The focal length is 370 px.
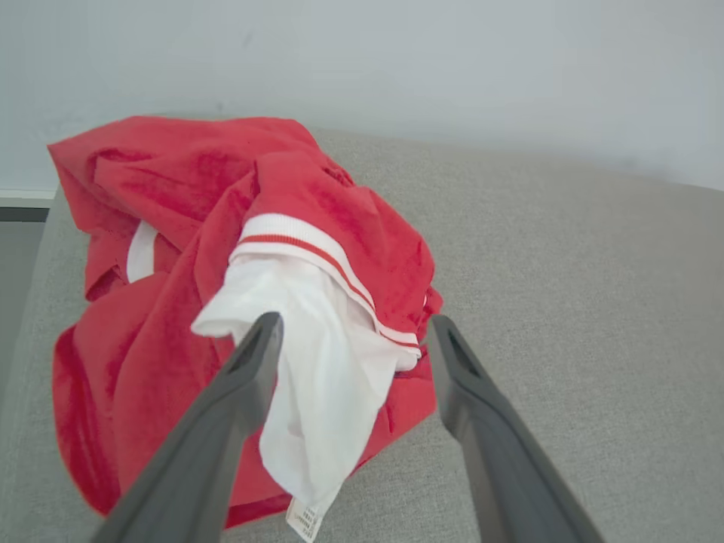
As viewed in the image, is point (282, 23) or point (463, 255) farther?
point (282, 23)

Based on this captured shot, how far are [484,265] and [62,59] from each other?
47.6 cm

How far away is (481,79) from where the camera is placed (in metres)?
0.459

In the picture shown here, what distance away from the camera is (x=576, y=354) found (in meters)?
0.268

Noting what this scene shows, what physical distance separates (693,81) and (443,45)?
338 mm

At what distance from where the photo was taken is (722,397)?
28.0cm

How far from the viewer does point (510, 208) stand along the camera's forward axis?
343 mm

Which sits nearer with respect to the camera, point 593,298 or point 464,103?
point 593,298

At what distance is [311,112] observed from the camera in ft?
1.564

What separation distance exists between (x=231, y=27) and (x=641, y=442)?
1.674ft

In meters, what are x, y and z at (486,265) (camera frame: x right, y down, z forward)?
(0.099, -0.004, 0.294)

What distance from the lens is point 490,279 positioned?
288 millimetres

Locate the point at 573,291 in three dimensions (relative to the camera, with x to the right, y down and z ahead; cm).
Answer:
(17.4, 1.7, 30.2)

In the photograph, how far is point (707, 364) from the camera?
0.295 metres

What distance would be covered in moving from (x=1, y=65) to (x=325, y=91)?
34.6 centimetres

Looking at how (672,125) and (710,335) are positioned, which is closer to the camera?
(710,335)

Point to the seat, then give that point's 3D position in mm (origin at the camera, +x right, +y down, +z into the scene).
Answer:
[594,340], at (179, 53, 279)

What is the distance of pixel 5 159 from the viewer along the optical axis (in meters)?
0.475
